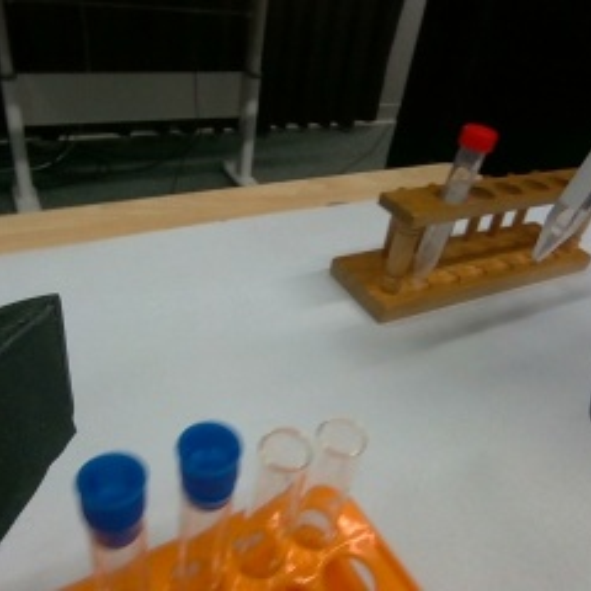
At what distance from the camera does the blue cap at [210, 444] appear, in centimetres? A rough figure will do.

14 centimetres or so.

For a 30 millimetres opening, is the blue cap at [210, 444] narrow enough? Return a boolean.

True

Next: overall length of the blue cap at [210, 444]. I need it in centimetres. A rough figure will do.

Roughly 2 centimetres.

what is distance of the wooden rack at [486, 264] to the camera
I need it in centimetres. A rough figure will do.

Approximately 44 centimetres.

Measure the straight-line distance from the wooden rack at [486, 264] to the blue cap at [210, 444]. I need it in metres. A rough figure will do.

About 0.36 metres, straight-line.

